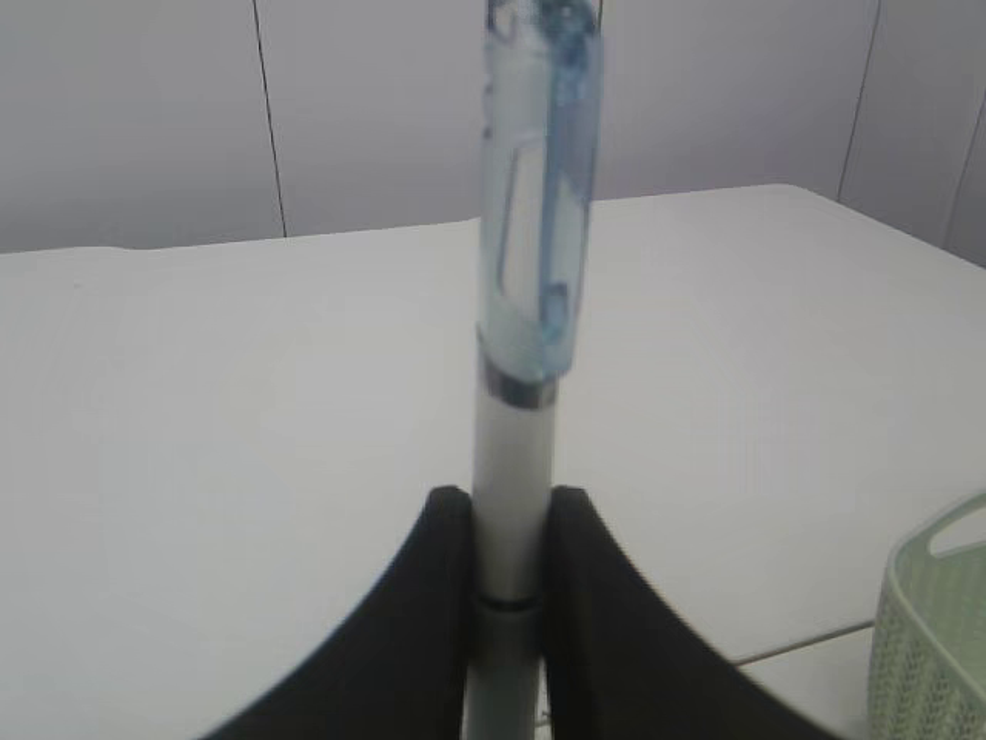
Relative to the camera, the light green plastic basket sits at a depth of 22.4 centimetres.
